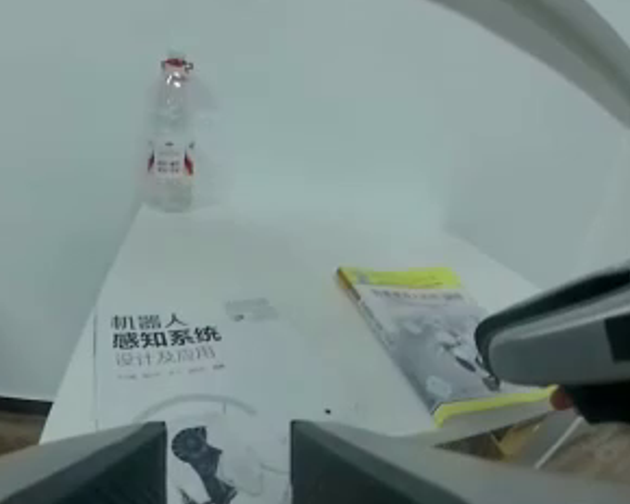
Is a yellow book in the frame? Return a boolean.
true

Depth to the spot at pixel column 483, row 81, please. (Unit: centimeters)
79.9 cm

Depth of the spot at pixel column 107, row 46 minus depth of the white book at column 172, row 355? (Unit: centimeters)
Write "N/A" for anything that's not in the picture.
24.8 cm

